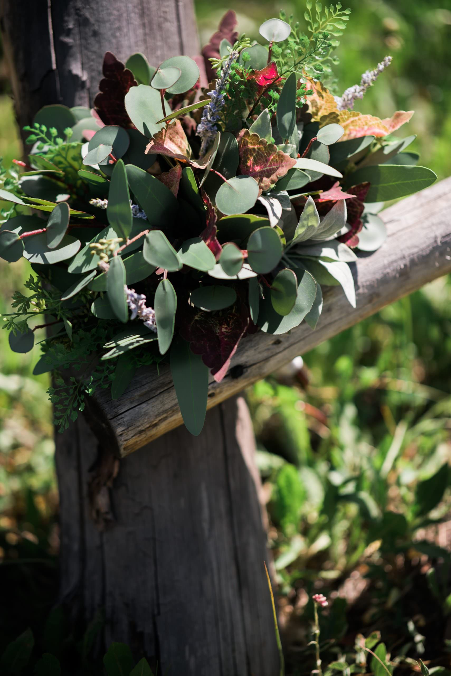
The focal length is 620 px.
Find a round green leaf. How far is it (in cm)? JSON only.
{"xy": [165, 314], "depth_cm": 48.6}
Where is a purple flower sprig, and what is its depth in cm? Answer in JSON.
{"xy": [215, 106], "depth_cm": 53.1}
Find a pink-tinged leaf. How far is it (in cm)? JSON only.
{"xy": [215, 335], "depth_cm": 53.5}
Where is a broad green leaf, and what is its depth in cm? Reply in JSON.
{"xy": [190, 384], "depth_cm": 53.0}
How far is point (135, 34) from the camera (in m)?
0.69
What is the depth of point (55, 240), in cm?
52.0
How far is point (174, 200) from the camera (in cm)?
54.0
